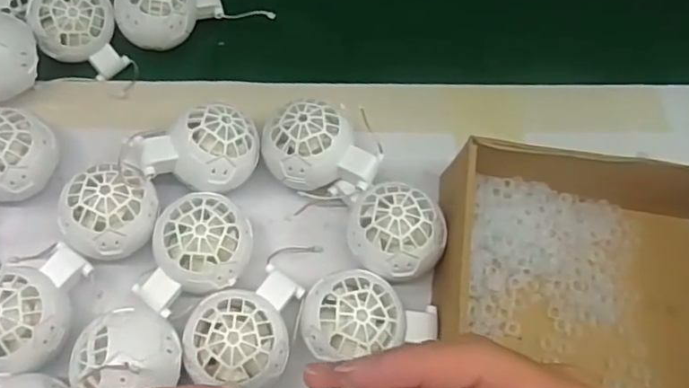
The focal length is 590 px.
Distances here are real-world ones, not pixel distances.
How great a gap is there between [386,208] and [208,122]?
0.414ft

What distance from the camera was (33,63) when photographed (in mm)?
398

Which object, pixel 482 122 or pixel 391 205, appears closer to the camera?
pixel 391 205

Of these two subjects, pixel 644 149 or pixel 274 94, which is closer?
pixel 274 94

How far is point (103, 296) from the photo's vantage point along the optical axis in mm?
394

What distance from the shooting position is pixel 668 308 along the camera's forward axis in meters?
0.441

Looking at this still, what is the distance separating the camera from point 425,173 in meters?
0.452

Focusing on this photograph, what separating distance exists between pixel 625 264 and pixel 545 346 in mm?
84

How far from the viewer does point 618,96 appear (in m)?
0.485

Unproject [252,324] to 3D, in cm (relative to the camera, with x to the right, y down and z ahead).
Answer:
(-5.5, 7.5, 34.9)

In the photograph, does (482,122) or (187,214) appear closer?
(187,214)

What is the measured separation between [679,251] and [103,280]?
1.335ft

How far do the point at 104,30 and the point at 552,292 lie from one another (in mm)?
373

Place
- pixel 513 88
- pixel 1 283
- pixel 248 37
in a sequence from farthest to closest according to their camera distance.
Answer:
pixel 248 37 → pixel 513 88 → pixel 1 283

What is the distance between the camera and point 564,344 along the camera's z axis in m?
0.422

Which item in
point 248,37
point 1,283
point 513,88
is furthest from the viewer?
point 248,37

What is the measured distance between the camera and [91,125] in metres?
0.426

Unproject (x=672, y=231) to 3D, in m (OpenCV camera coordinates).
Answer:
(0.233, 0.024, 0.461)

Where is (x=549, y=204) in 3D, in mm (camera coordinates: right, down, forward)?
(143, 5, 441)

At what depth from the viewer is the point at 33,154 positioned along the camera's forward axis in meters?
0.370

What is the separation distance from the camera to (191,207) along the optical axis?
363 mm

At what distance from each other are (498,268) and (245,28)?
1.202 feet

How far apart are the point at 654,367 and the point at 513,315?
0.303 ft
